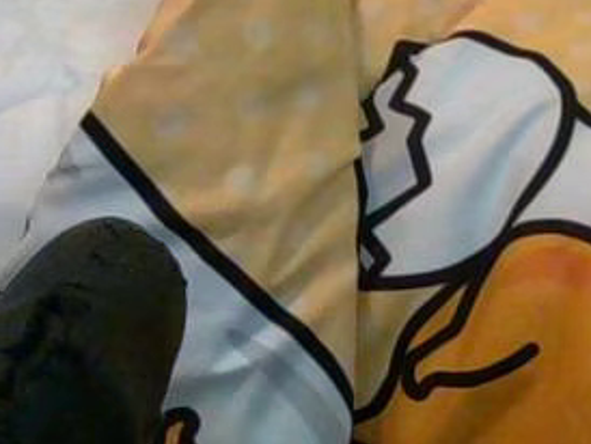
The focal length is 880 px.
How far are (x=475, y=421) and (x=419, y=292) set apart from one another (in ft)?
0.161

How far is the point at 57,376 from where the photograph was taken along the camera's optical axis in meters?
0.072

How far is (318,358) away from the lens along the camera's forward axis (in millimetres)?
294

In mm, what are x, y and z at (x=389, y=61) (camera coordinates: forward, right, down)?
(346, 38, -64)

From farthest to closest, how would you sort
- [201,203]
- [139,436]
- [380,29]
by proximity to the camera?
[380,29] > [201,203] > [139,436]

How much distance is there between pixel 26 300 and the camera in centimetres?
7.8

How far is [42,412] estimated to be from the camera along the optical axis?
0.069m

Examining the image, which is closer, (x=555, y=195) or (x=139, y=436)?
(x=139, y=436)

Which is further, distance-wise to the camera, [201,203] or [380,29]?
[380,29]

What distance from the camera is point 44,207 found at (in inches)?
11.03

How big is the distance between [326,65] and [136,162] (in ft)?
0.249

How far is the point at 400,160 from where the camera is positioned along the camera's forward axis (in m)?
0.323

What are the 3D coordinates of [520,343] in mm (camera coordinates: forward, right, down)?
(292, 77, 42)

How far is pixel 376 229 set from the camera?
318mm

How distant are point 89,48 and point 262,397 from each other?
0.186 meters

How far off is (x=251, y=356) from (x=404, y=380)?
0.200ft

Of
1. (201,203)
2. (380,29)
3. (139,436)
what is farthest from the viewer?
(380,29)

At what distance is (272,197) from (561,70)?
12.8 cm

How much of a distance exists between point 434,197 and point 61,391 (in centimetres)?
25.4

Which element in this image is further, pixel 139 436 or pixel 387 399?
pixel 387 399

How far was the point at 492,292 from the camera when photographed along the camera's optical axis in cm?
30.1

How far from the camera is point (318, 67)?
0.985 feet

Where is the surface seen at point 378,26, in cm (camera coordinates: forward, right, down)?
(35.0, 3.4, -7.9)
